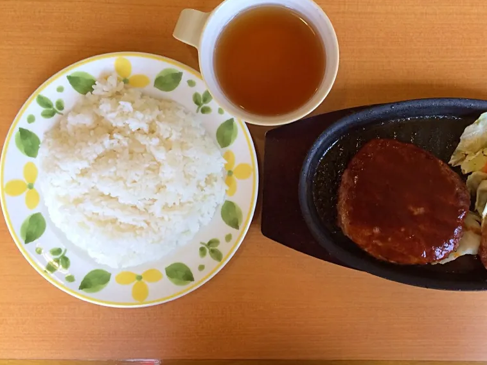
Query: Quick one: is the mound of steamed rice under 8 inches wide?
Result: yes
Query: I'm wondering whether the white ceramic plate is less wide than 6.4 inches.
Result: no
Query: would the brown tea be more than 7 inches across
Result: no
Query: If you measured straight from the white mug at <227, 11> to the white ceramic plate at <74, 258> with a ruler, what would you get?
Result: 9.8 inches
